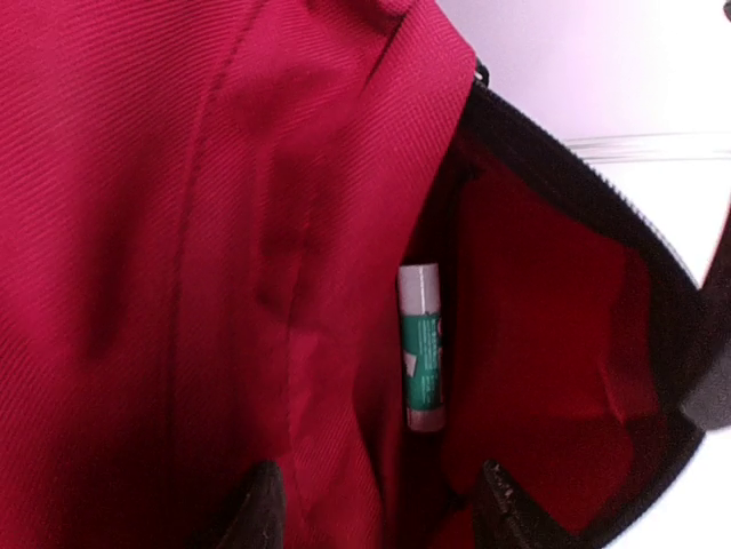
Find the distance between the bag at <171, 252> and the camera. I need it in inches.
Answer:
3.1 inches, roughly.
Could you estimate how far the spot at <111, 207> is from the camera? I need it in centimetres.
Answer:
About 6.2 centimetres.
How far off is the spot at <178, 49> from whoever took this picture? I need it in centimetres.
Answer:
6.6 centimetres, roughly.
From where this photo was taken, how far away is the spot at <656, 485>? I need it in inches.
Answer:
Somewhere near 2.3 inches.
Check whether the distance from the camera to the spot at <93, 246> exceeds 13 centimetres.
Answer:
No
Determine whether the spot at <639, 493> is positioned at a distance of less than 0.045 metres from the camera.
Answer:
No
